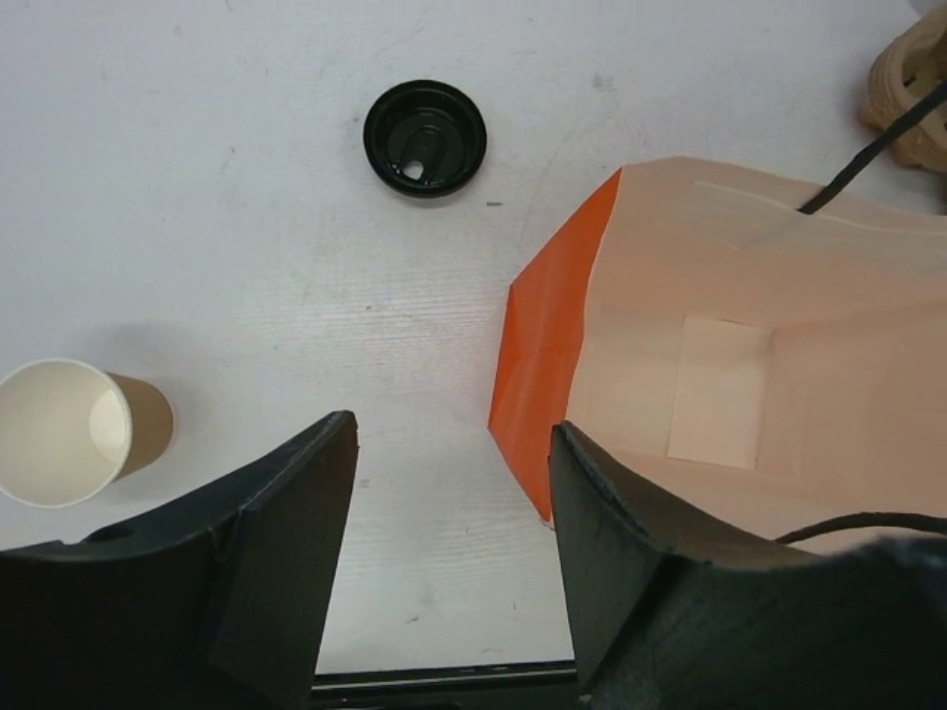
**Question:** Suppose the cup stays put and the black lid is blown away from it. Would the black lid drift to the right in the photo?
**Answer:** yes

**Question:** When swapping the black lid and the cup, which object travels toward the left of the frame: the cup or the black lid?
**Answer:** the black lid

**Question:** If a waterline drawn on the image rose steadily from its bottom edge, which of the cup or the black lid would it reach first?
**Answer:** the cup

